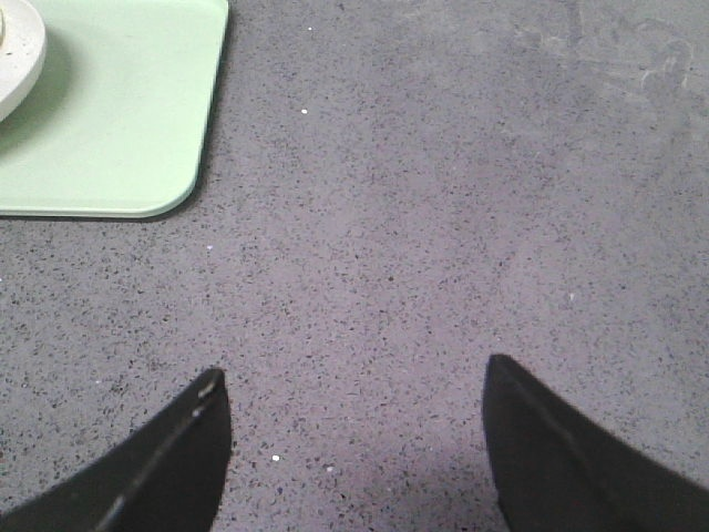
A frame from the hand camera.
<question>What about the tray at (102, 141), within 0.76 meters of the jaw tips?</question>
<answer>Yep</answer>
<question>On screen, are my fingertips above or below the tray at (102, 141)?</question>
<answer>Below</answer>
